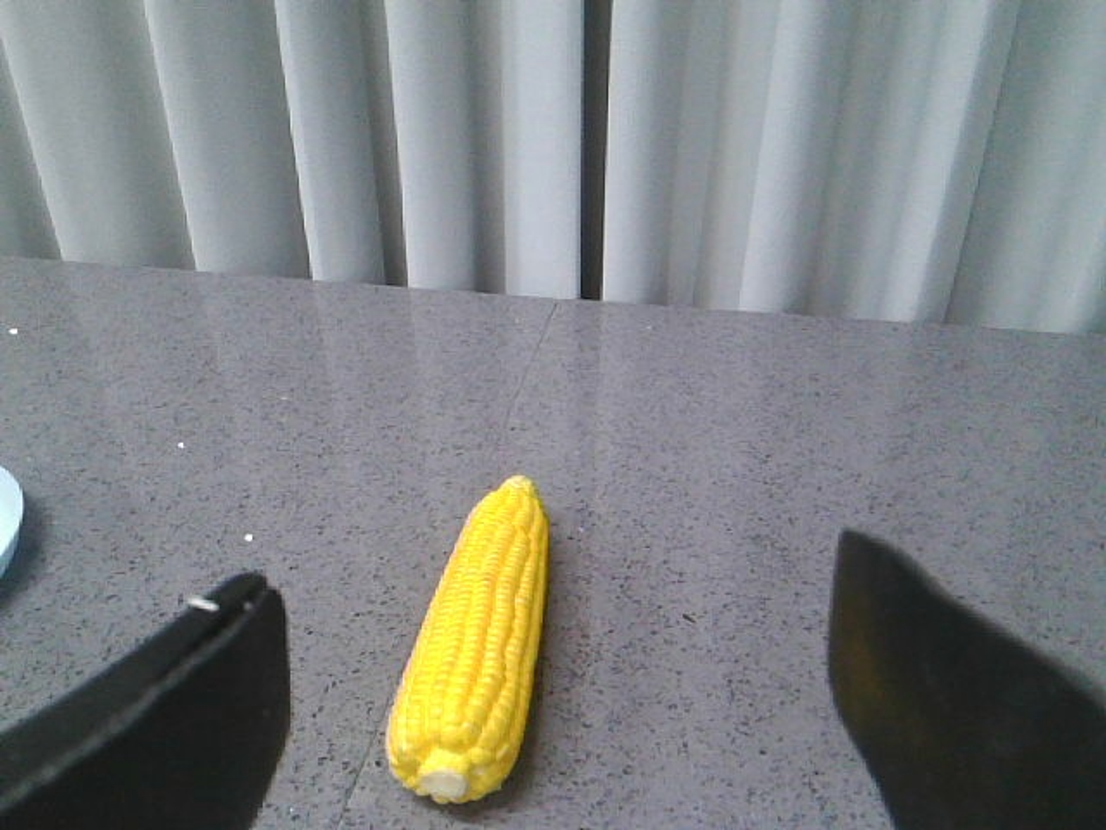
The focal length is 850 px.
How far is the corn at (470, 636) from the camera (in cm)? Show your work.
True size ~ 4.9 cm
Edges: (422, 625), (540, 654)
Size in the image = sqrt((540 - 422)**2 + (654 - 625)**2) = 122 px
Distance = focal length * true size / size in the image = 850 * 4.9 / 122 = 34.1 cm
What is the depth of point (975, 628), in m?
0.091
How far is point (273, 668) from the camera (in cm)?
11.0
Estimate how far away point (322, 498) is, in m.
0.483
